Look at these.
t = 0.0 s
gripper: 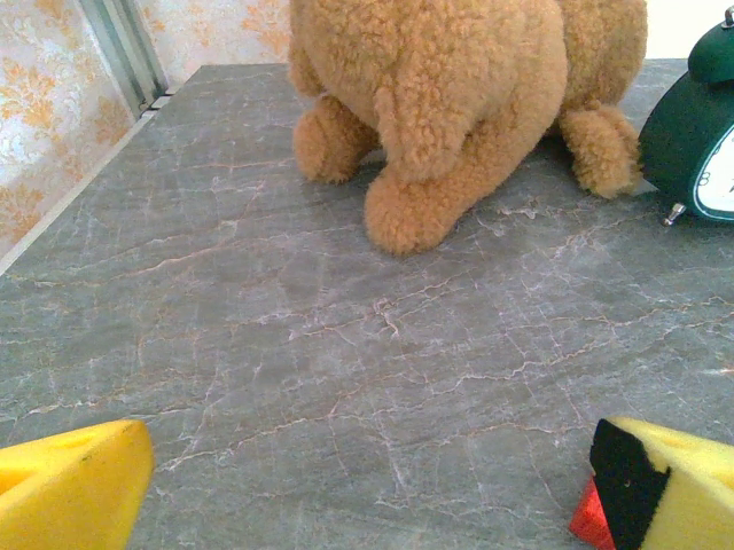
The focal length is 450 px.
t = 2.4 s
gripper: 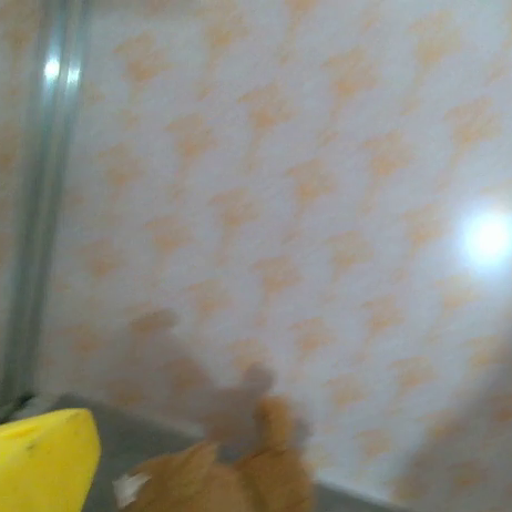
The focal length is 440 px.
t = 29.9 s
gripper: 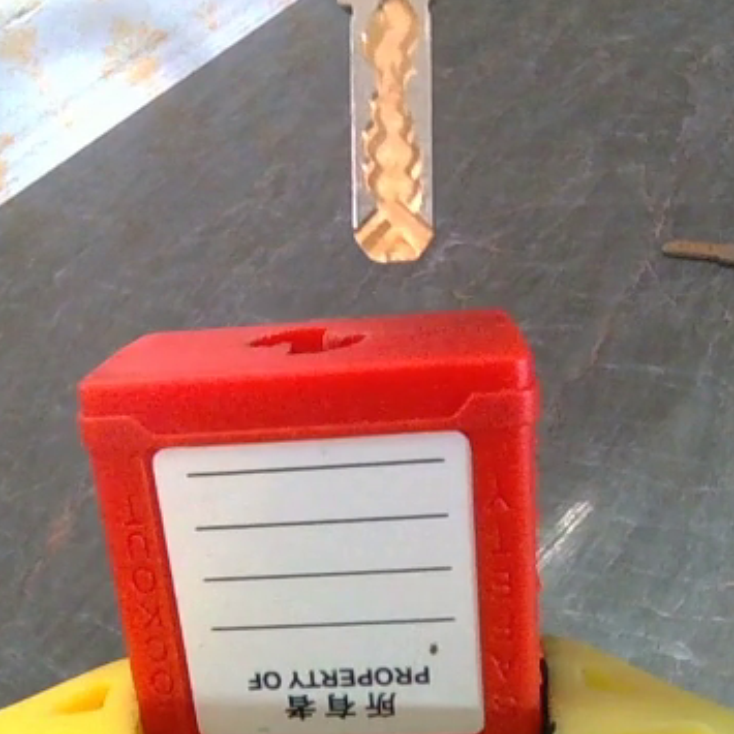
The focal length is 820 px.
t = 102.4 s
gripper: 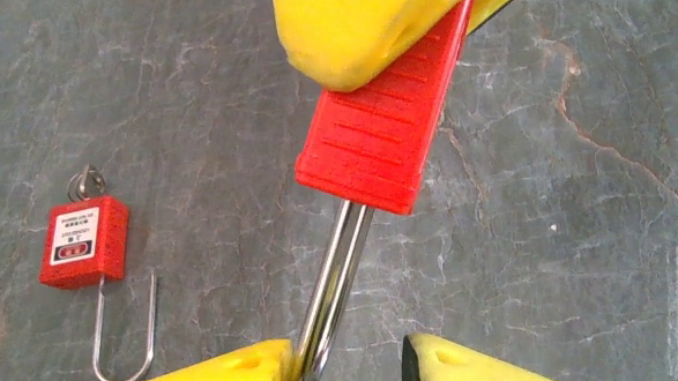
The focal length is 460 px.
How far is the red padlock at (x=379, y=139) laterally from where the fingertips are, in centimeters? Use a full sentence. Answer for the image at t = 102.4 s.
Lining my fingers up with the red padlock at (x=379, y=139) takes a sideways move of 0.5 centimetres right.
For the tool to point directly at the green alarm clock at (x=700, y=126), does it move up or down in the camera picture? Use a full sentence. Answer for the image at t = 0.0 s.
Judging by the wrist camera, the tool tip reaches alignment with the green alarm clock at (x=700, y=126) by moving up.
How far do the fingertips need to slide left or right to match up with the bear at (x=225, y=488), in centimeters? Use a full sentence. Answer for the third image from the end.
The left-right offset of the bear at (x=225, y=488) with respect to the end effector is 9.2 centimetres left.
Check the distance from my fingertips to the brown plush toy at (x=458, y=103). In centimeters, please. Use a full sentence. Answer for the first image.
The Euclidean distance from the gripper fingertips to the brown plush toy at (x=458, y=103) is 14.4 centimetres.
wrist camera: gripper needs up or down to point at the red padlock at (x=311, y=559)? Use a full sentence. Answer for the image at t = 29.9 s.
In my own camera frame, to point at the red padlock at (x=311, y=559) I have to go up.
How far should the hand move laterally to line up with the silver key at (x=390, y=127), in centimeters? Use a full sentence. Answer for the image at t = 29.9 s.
The sideways correction needed to align the end effector with the silver key at (x=390, y=127) is 0.3 centimetres right.
